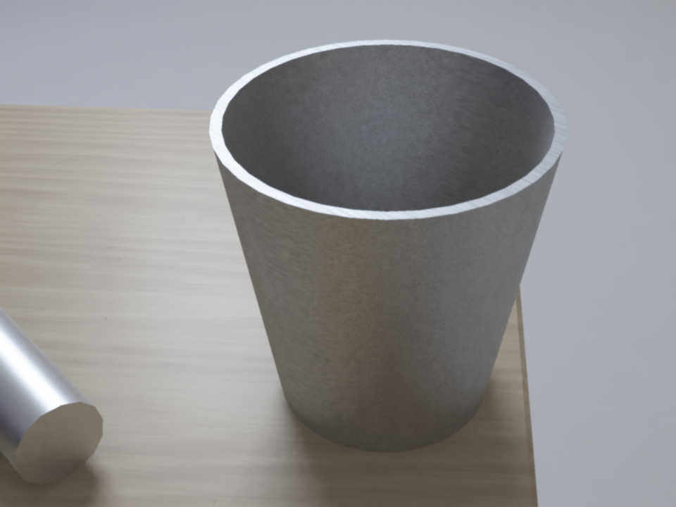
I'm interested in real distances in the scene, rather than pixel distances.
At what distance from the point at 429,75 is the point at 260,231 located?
0.271 ft

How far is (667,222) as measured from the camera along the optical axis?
191.9 cm

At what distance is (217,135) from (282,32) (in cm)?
243.3

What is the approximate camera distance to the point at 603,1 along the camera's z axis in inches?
107.81

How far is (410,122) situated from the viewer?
304mm

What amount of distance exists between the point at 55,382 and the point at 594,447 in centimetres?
130.1

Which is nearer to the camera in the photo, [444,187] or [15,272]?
[444,187]

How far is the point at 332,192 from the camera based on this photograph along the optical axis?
0.313 m

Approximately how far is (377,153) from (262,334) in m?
0.072

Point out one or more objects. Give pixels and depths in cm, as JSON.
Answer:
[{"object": "cup", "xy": [380, 283], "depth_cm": 23.9}]

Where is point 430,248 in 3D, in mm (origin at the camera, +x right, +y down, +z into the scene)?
(21, -1, 231)

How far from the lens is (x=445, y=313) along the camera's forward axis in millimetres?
250

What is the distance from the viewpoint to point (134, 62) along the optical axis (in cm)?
249.8

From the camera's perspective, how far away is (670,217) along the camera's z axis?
1930mm

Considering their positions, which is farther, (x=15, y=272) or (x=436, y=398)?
(x=15, y=272)

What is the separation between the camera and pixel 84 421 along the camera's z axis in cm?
28.0

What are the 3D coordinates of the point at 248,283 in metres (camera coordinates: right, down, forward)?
(-0.032, 0.010, 0.353)

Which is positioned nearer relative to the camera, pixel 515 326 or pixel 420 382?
pixel 420 382
